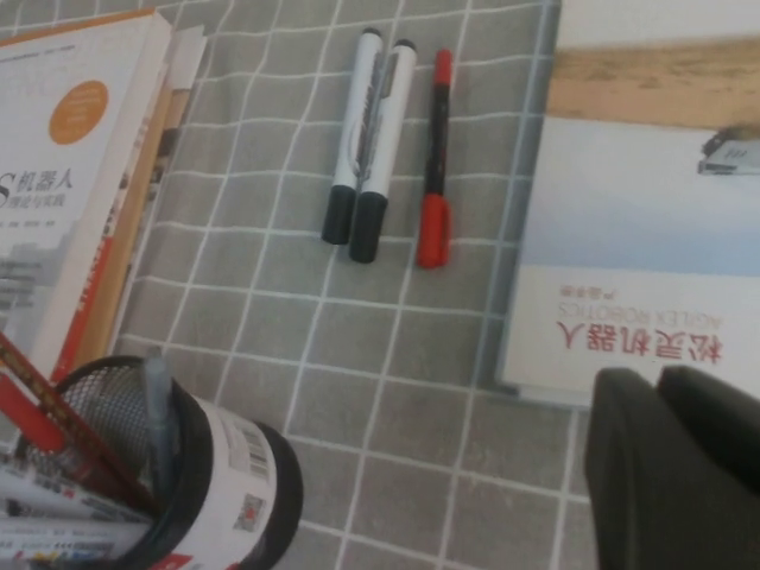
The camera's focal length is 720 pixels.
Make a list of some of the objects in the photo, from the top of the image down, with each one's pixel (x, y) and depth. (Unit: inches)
1. white orange book: [75, 99]; 19.2 in
2. white marker pen: [352, 156]; 16.3 in
3. white marker pen: [372, 203]; 15.6 in
4. white orange book: [641, 235]; 12.6 in
5. red pen: [432, 252]; 14.6 in
6. white orange book: [93, 321]; 17.5 in
7. gray pen: [157, 375]; 10.5 in
8. red pen: [35, 425]; 11.8 in
9. white marker pen: [21, 482]; 11.4 in
10. mesh pen holder: [235, 502]; 12.1 in
11. white marker pen: [20, 538]; 10.7 in

